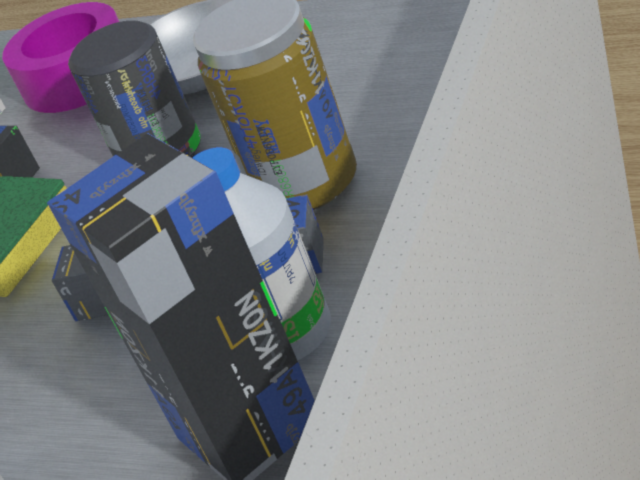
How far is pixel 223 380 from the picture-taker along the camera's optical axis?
66.6 centimetres

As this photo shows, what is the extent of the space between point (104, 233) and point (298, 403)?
17.9cm

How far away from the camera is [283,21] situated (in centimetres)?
81.5

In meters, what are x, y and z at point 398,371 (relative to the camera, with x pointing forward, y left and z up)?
(0.593, -0.039, -0.065)

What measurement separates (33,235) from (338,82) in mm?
283

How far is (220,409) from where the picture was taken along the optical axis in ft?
2.206

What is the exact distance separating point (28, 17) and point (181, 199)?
3.037 metres

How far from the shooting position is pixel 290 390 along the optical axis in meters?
0.702

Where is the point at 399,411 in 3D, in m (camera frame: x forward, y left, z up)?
(0.594, -0.039, -0.085)

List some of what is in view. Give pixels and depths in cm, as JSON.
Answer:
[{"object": "can", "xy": [132, 87], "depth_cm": 93.0}, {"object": "box", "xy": [189, 304], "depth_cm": 63.1}]

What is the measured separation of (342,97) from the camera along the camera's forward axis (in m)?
0.996

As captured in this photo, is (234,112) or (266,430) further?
(234,112)

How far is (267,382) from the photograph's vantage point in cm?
68.8

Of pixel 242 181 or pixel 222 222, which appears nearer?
pixel 222 222

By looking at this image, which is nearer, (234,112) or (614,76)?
(234,112)

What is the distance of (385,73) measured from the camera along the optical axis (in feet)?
3.298

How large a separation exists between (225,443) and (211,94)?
0.888 feet

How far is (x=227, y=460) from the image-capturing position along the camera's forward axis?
69.0 cm
